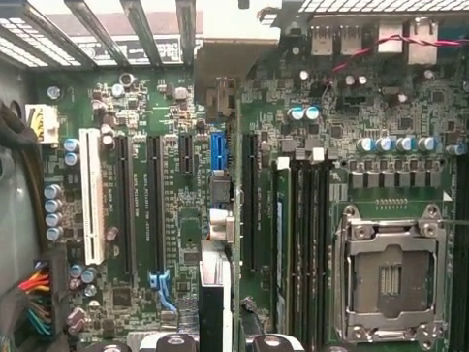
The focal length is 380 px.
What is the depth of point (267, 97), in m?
0.247
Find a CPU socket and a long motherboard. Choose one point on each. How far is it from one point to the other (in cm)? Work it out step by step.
CPU socket: pixel (390, 262), depth: about 25.5 cm
Long motherboard: pixel (366, 155), depth: about 25.0 cm
Offset across the image: about 7.4 cm
Depth offset = 25.5 - 25.0 = 0.5 cm
Straight-line distance = sqrt(offset across the image^2 + depth offset^2) = sqrt(7.4^2 + 0.5^2) = 7.4 cm
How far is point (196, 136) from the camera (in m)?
0.248
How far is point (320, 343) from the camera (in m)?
0.258
